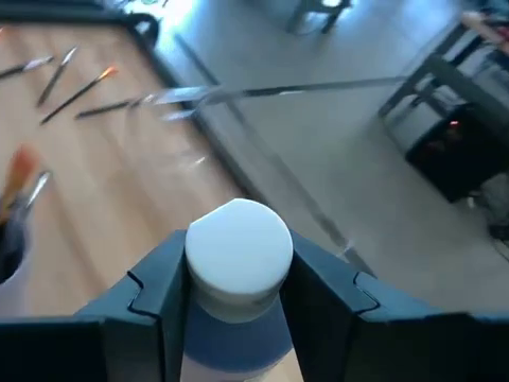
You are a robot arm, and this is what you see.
For the white cap seen at (238,239) and the thin paintbrush seen at (23,162), whose distance to the camera is larger? The thin paintbrush
Does a 0.04 meters opening suffice to grasp the white cap seen at (238,239) across its width? Yep
